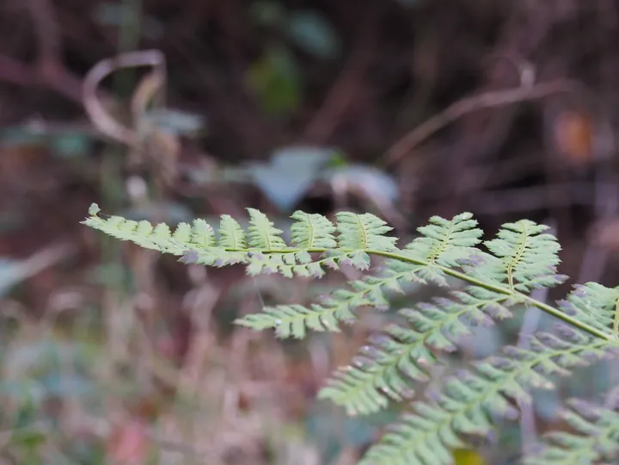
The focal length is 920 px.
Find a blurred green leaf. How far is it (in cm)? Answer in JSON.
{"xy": [290, 173], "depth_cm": 49.2}
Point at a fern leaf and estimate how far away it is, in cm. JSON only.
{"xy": [410, 350], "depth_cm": 24.5}
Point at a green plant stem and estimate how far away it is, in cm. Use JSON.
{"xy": [474, 282], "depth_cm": 25.8}
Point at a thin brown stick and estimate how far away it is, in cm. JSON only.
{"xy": [472, 108], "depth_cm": 51.9}
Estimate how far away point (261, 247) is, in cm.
25.4
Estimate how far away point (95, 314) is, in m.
0.646
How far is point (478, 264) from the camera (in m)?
0.264
